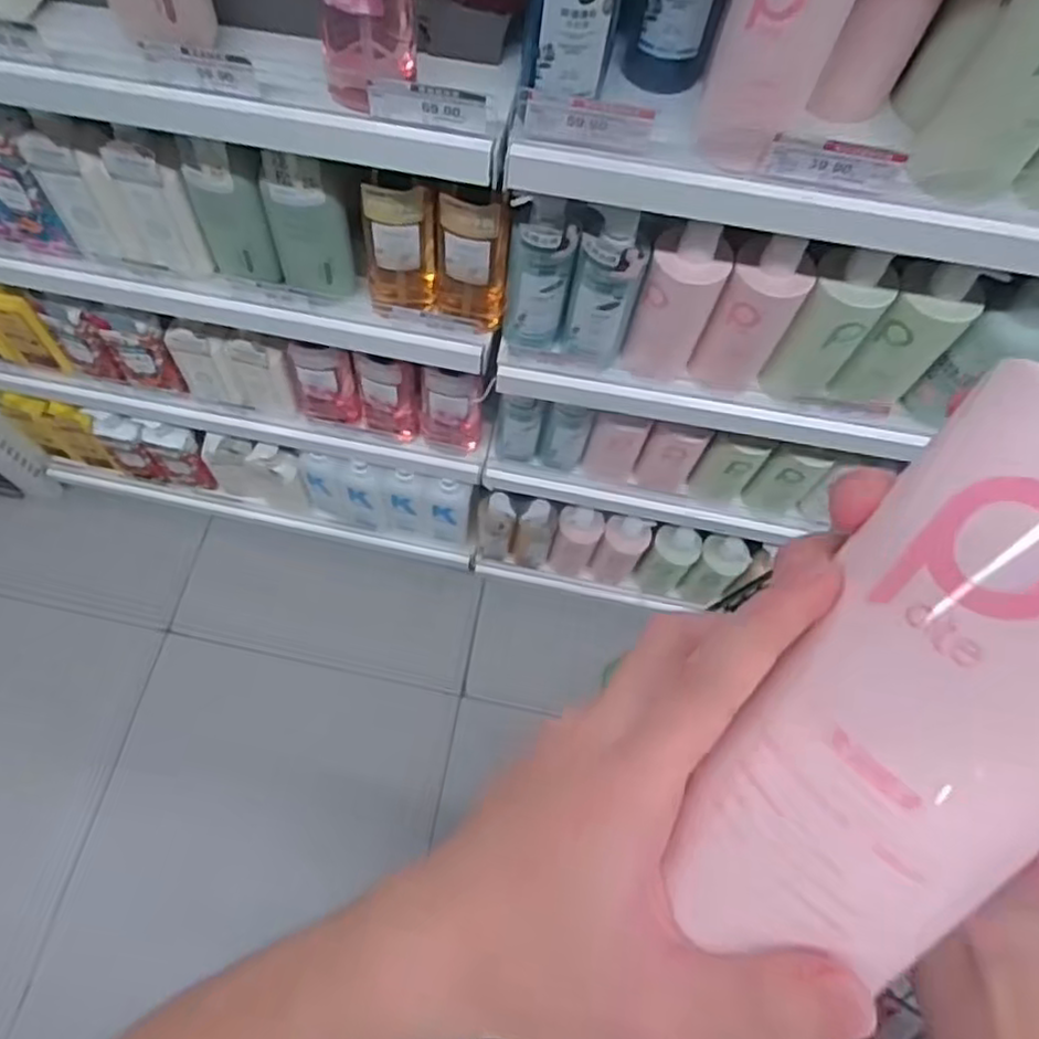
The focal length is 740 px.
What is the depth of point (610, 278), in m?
0.770
